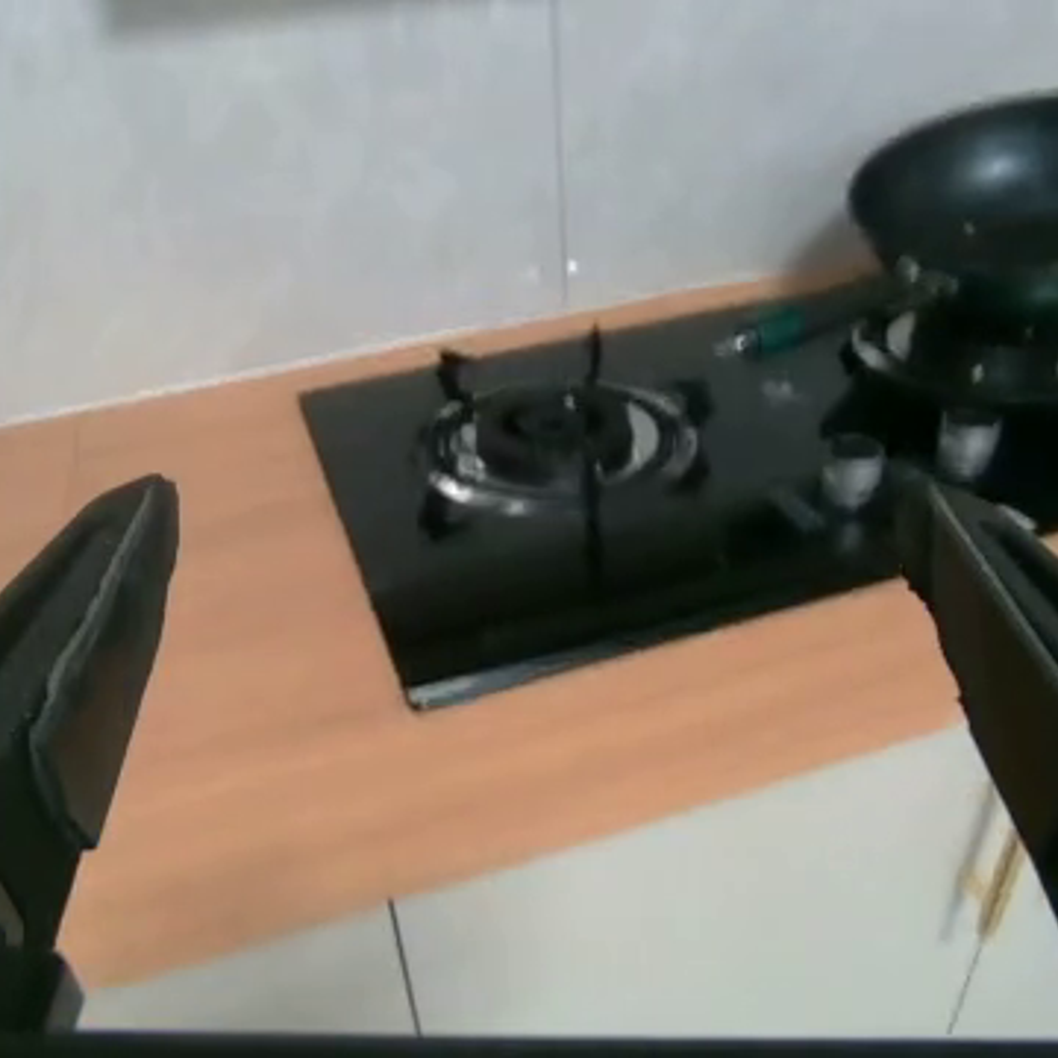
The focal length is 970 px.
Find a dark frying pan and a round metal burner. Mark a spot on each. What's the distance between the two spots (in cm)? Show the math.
Dark frying pan: pixel (1047, 180), depth: about 75.8 cm
Round metal burner: pixel (518, 439), depth: about 73.1 cm
Difference across the image: about 47.0 cm
Depth difference = 75.8 - 73.1 = 2.7 cm
Total distance = sqrt(difference across the image^2 + depth difference^2) = sqrt(47.0^2 + 2.7^2) = 47.1 cm
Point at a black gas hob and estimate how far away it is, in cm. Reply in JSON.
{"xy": [603, 486], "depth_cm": 68.4}
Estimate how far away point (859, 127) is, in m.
1.01
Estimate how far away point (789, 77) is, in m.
0.96
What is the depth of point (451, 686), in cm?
53.4
